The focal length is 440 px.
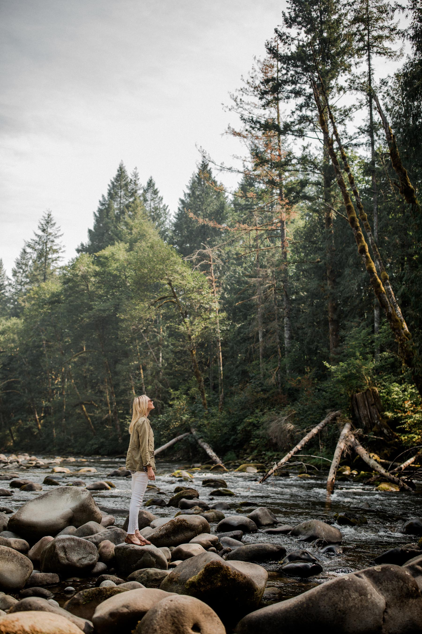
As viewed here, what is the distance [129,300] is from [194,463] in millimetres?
16365

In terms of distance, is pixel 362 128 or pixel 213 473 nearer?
pixel 213 473

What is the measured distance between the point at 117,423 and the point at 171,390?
8.85 metres

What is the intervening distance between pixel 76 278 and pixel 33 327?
28.9ft

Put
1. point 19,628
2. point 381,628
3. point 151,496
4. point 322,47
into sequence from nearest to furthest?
point 19,628 < point 381,628 < point 151,496 < point 322,47

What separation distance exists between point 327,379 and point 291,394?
2891 mm

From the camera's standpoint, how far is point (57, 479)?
13.6 m

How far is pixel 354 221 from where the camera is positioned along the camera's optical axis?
10.3m

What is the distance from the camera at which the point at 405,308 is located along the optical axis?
1603 cm

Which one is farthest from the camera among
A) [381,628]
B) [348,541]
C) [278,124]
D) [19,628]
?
[278,124]

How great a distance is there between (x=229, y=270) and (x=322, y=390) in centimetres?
1851

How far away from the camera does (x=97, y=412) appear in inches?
1423

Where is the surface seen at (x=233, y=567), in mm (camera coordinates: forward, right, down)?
(3789, 193, 2139)

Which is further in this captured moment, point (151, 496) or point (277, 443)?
point (277, 443)

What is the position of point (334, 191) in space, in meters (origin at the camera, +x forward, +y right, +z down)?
(19.84, 5.53, -5.59)

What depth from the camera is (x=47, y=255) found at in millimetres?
59875

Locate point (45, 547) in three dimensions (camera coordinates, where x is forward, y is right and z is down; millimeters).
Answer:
(4953, -1845, 2574)

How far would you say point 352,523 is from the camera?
6.88 m

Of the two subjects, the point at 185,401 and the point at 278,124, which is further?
the point at 185,401

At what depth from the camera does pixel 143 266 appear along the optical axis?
2739 centimetres

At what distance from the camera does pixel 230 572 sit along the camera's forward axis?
12.0ft

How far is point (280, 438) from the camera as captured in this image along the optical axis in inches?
654

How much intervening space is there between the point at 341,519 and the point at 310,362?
16425 mm
